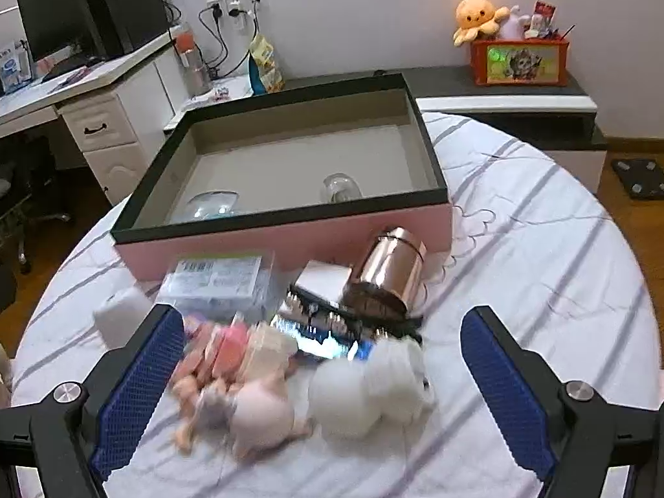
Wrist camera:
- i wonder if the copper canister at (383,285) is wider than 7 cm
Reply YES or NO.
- NO
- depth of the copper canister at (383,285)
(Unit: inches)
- It's about 9.6 in away.
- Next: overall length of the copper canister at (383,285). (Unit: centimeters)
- Estimated 6.2 cm.
